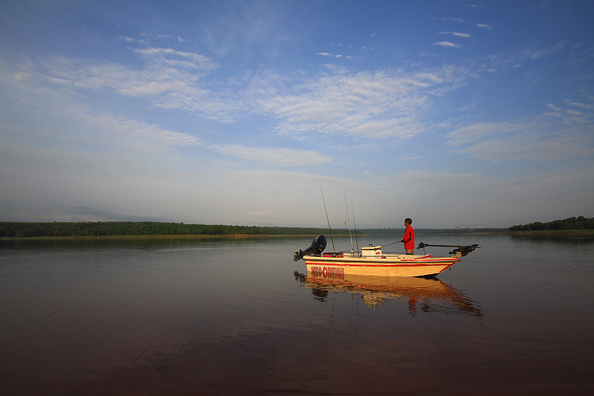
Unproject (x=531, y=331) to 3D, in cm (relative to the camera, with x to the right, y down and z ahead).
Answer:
(600, 345, 747)

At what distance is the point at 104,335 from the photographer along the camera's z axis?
7.76 meters

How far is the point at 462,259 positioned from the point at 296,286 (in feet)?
61.9

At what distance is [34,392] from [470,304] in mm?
12272

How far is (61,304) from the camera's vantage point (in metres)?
11.4

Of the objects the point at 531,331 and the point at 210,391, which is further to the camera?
the point at 531,331

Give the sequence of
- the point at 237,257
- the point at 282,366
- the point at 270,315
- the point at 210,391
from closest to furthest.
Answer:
the point at 210,391
the point at 282,366
the point at 270,315
the point at 237,257

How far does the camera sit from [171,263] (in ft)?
81.8

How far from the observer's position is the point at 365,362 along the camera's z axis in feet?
19.0

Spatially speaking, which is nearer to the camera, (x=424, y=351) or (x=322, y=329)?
(x=424, y=351)

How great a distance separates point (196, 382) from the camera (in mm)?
5101

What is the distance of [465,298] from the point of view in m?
11.5

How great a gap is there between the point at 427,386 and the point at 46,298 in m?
15.1

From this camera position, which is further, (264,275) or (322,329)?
(264,275)

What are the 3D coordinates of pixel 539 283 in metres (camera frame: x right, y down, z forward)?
(11.95, 4.23, 14.35)

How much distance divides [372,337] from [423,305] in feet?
13.8

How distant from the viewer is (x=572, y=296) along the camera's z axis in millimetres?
11397

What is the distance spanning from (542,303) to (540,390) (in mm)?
7678

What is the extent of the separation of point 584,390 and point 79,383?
28.0ft

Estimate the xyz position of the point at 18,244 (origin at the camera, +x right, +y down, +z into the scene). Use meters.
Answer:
(-50.23, 8.44, 51.70)

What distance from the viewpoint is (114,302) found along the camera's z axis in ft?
38.0

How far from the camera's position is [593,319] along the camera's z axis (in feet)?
27.9

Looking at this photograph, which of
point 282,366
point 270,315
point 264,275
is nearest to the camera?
point 282,366
